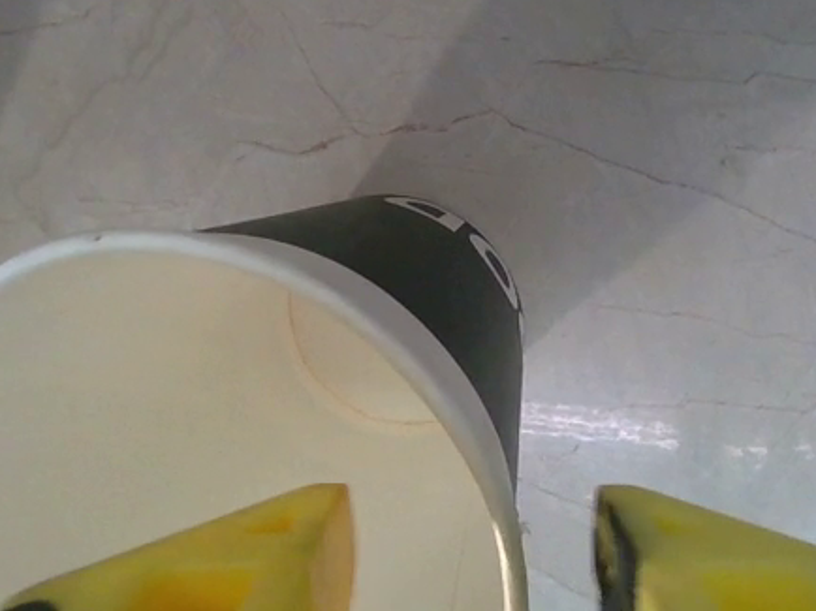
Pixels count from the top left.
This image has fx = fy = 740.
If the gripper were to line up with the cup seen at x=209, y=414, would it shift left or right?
left
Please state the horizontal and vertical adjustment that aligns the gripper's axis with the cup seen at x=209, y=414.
5.4 cm left and 2.7 cm down
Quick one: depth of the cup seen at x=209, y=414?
15.4 cm
